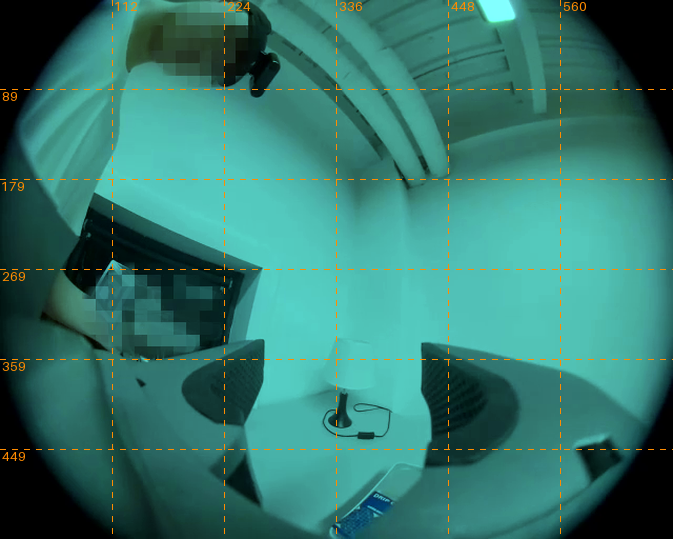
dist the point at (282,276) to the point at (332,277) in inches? 14
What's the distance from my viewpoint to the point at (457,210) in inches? 37
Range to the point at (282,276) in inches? 29
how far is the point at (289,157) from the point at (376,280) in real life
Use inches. 39
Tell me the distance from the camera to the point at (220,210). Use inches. 23
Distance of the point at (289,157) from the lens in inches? 35
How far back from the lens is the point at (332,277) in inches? 39
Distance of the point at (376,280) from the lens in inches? 38
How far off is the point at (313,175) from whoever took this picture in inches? 40
